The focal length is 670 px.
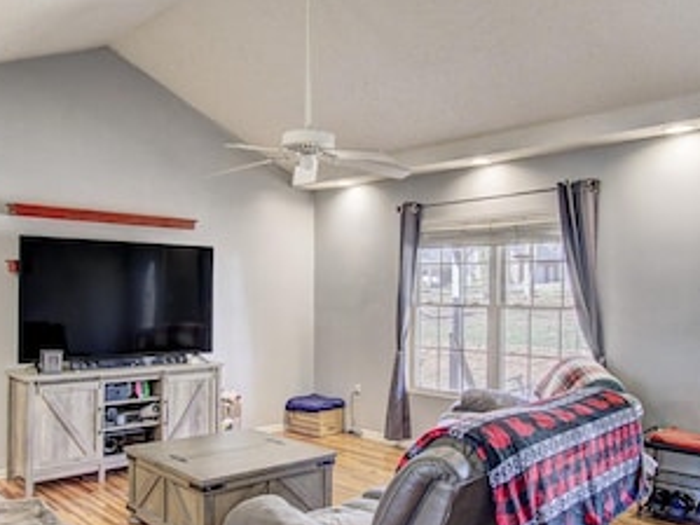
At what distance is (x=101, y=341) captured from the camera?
5.33 meters

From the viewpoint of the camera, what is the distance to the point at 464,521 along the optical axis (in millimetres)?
2194

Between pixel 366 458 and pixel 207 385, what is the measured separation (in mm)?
1521

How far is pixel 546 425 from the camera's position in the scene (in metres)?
2.40

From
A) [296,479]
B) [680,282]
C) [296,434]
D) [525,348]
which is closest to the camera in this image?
[296,479]

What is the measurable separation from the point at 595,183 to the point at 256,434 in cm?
304

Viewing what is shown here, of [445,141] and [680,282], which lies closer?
[680,282]

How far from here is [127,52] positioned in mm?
5731

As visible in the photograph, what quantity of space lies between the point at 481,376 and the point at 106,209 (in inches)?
137

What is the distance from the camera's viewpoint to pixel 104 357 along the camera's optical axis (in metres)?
5.34

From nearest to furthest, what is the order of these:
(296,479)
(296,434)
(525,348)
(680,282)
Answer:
1. (296,479)
2. (680,282)
3. (525,348)
4. (296,434)

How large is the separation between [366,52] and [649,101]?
1.92 m

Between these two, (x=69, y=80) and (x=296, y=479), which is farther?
(x=69, y=80)

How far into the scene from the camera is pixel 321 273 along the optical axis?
712 centimetres

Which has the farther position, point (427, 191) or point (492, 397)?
point (427, 191)

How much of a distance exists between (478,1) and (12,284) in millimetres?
3929

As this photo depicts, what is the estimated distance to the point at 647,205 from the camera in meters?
4.75

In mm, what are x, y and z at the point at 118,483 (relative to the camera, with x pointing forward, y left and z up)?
(5036, 1780, -1702)

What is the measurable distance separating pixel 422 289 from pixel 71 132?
3324mm

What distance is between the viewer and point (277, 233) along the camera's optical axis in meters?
6.91

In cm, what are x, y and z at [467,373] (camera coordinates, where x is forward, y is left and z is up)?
(583, -102, -98)

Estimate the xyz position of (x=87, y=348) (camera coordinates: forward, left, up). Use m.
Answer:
(5.25, 2.08, -0.69)

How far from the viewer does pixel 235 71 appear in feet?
17.7
